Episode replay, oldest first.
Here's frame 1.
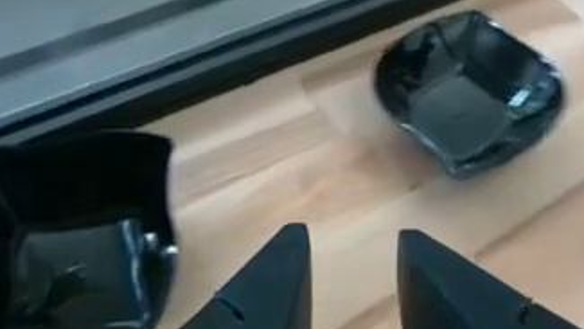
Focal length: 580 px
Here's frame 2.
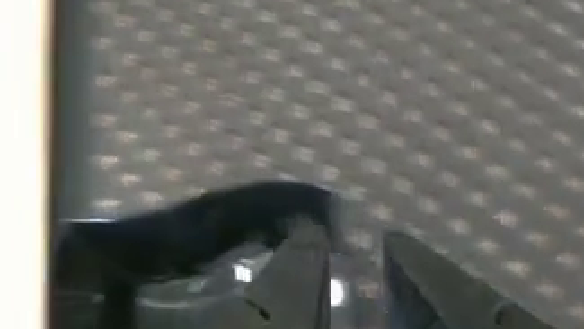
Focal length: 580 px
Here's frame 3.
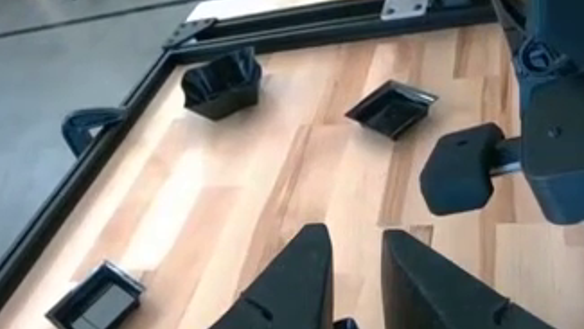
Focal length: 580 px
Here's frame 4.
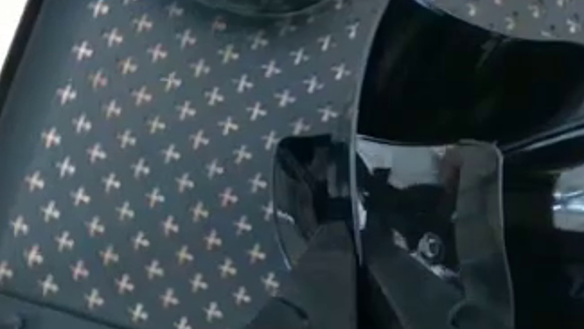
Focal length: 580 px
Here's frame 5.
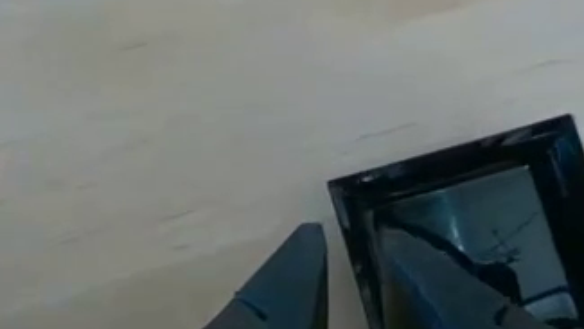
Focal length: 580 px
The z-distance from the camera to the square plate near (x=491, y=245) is 14.2 centimetres.
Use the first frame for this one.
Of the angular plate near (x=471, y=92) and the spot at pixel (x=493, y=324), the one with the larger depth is the angular plate near (x=471, y=92).
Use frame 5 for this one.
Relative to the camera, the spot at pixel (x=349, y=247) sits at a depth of 14.2 centimetres.
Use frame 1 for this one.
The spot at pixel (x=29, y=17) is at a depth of 168.5 centimetres.
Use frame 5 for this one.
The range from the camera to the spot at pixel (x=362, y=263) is 14.1 centimetres.
